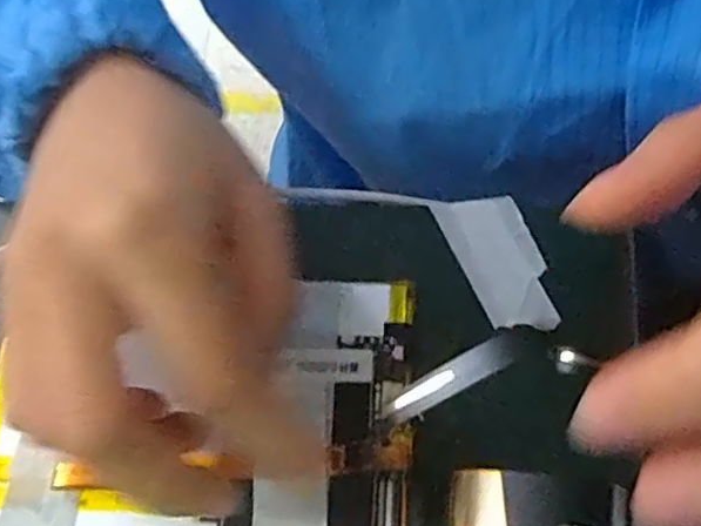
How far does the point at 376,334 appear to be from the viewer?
0.694 feet

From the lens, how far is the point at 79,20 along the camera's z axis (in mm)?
197

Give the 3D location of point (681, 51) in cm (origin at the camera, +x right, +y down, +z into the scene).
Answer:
(8.9, -5.6, 19.3)

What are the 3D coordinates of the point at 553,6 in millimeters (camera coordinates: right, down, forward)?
(57, -71, 203)

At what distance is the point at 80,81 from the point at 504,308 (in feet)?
0.452

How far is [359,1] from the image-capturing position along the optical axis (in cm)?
21.6

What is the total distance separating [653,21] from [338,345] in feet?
0.408

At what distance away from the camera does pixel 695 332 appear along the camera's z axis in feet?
0.326

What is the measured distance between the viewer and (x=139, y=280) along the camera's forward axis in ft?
0.486

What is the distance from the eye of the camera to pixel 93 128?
184 mm

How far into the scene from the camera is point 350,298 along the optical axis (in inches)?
8.58

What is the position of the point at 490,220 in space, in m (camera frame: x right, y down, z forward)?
(0.046, -0.013, 0.233)

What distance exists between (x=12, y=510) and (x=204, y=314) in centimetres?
9.4

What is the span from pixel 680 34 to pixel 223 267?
13.5 centimetres

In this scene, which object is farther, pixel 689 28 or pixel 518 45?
pixel 518 45

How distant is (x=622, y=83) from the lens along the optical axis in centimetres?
20.8

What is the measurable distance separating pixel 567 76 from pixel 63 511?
0.191 m

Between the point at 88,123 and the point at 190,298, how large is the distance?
0.066m

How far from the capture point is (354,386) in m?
0.202
